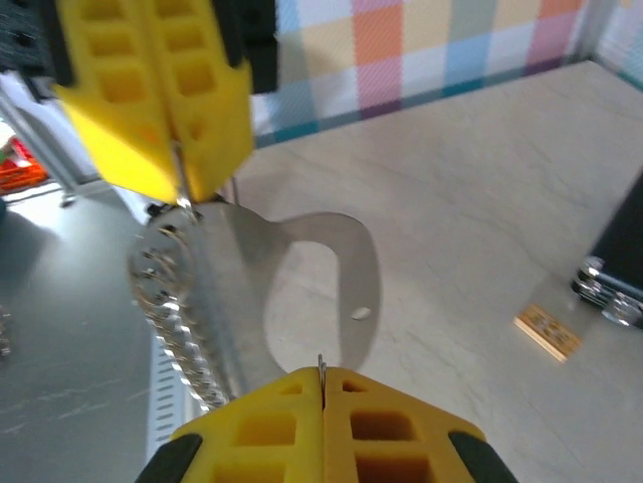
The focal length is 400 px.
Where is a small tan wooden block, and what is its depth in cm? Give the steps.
Pixel: (553, 336)
Edges: (538, 342), (557, 320)
Size in the image = sqrt((557 - 538)**2 + (342 - 320)**2) = 29 px
Physical size ~ 3.2 cm
Depth = focal length * physical size / size in the image = 400 * 3.2 / 29 = 44.1 cm
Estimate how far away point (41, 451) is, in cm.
42.7
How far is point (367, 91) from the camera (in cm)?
75.4
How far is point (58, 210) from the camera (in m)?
0.691
